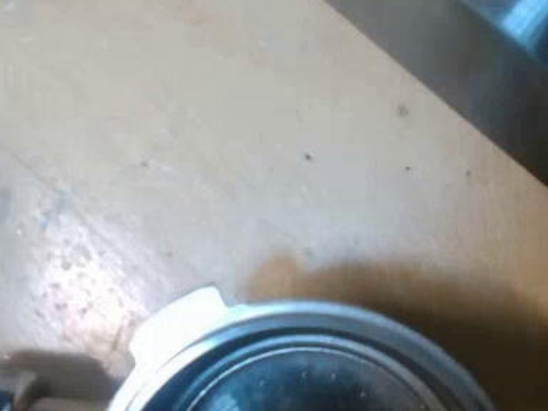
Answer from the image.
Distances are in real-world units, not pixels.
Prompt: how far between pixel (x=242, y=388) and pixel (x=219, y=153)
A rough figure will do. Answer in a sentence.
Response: I'd say 5 cm.

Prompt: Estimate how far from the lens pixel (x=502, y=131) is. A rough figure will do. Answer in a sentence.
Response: Pixel (x=502, y=131) sits about 14 cm away.

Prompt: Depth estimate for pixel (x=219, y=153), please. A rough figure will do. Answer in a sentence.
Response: That's 16 cm.

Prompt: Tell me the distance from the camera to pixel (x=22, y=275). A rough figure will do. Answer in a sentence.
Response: That's 16 cm.

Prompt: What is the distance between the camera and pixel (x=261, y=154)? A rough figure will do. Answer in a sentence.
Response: I'd say 15 cm.

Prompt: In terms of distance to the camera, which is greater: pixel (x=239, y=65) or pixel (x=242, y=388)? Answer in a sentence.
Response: It would be pixel (x=239, y=65).

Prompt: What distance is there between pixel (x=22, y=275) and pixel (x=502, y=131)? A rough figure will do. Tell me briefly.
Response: Looks like 9 cm.

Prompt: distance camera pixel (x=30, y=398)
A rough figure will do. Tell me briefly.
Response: Depth: 15 cm.

